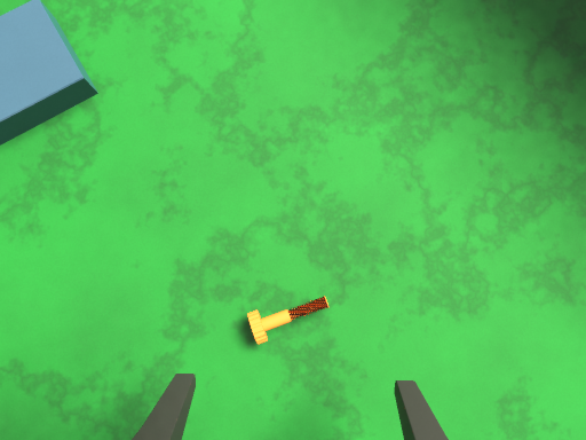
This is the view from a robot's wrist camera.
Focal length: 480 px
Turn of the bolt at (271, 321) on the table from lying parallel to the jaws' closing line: 21 deg
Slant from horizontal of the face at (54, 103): 90 deg
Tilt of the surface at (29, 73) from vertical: 90 deg
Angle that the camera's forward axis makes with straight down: 7 deg
